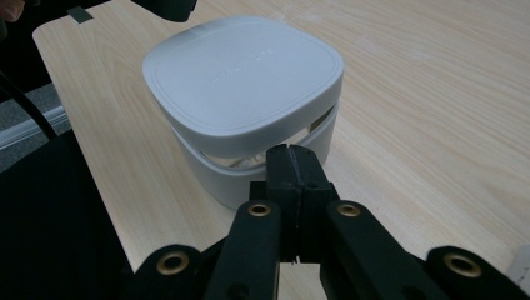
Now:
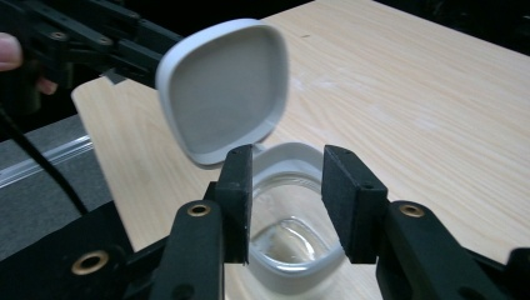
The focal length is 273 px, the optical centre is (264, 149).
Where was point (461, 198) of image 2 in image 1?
[454, 127]
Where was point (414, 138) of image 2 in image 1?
[406, 68]
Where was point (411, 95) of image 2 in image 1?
[406, 26]
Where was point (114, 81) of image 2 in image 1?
[79, 21]
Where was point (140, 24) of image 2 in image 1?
moved
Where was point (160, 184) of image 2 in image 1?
[126, 121]
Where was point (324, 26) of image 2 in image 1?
out of view
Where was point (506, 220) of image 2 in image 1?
[501, 148]
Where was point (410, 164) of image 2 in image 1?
[400, 95]
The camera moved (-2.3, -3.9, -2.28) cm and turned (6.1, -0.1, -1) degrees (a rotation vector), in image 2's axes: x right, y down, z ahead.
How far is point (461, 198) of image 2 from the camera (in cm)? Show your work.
Same point in image 1: (454, 127)
Lens distortion: small
Without the rotation = (454, 127) rotated by (-6.1, 0.1, 1) degrees = (454, 159)
Parallax in y = 159 - 198 = -39 px
Pixels from centre = 159 - 149 = 10 px
Depth = (focal length × move down - pixels from centre × move ahead) / parallax = (273 × (-3.9) - 10 × (-2.28)) / (-39) = (-1064.7 - (-22.8)) / (-39) = -1041.9 / (-39) = 26.7 cm
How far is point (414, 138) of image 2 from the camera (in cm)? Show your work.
Same point in image 1: (406, 68)
Lens distortion: small
Without the rotation = (406, 68) rotated by (-6.1, 0.1, 1) degrees = (404, 101)
Parallax in y = 101 - 138 = -37 px
Pixels from centre = 101 - 149 = -48 px
Depth = (focal length × move down - pixels from centre × move ahead) / parallax = (273 × (-3.9) - (-48) × (-2.28)) / (-37) = (-1064.7 - 109.44) / (-37) = -1174.14 / (-37) = 31.7 cm
